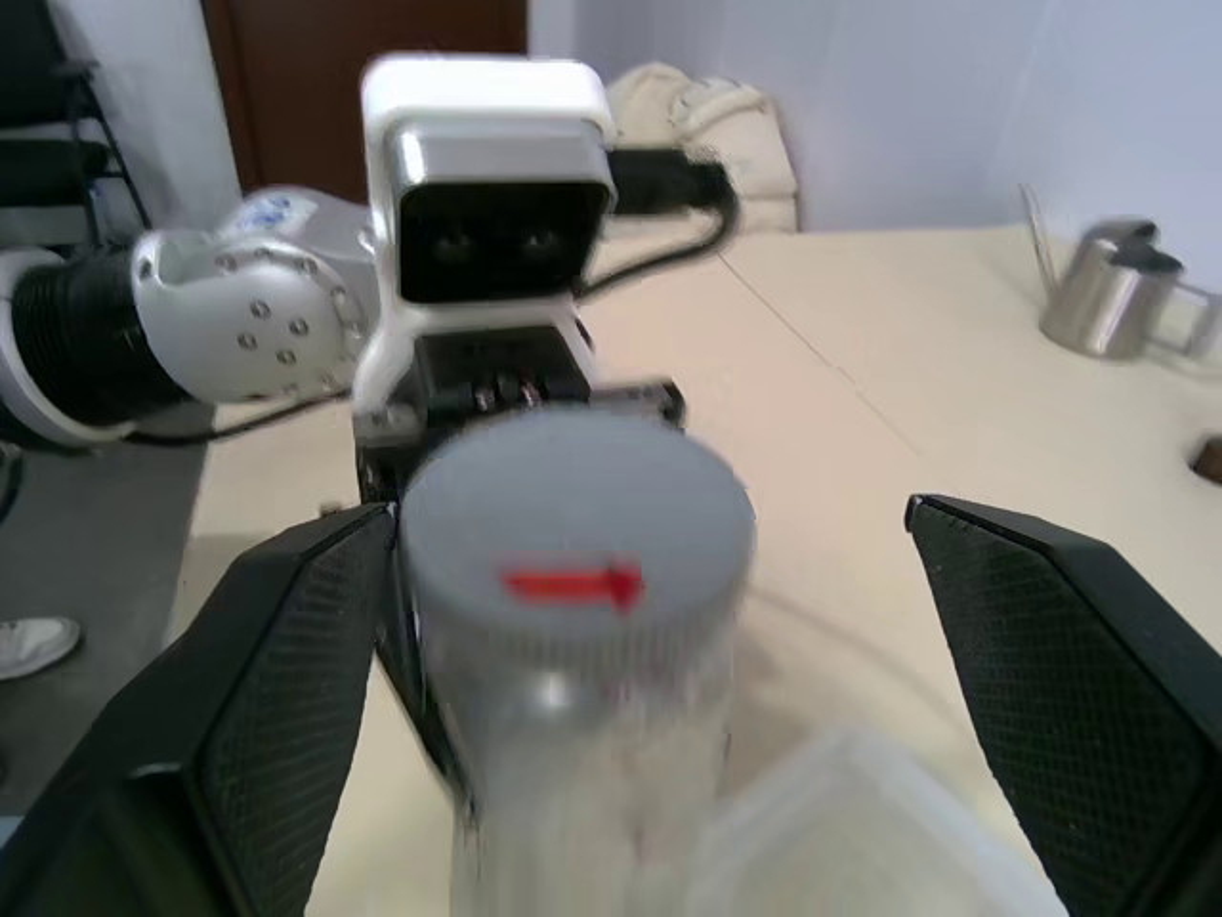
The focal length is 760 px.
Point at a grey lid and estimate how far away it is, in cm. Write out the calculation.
Pixel: (548, 497)
Edge pixels: (403, 521), (751, 554)
Span in the image = sqrt((751 - 403)**2 + (554 - 521)**2) = 350 px
Actual span ~ 4.4 cm
Distance = focal length * actual span / span in the image = 760 * 4.4 / 350 = 9.6 cm
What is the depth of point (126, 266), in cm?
22.3
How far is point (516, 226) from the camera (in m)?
0.15
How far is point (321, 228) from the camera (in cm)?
22.8
